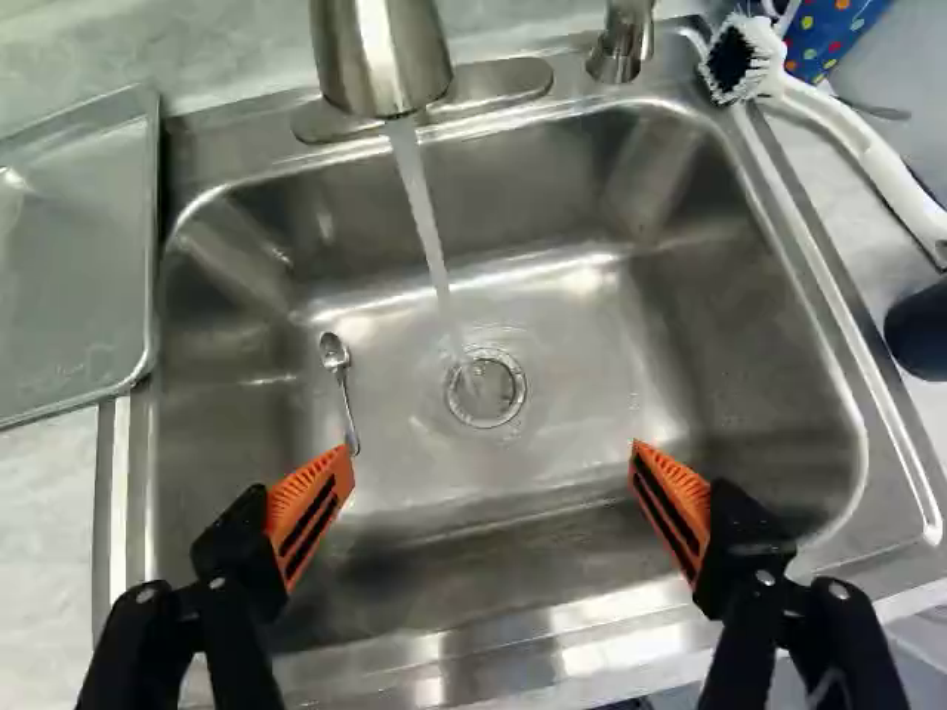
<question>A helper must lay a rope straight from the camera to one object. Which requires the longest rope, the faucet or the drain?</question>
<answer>The drain</answer>
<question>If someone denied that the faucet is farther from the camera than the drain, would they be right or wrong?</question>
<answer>Right</answer>
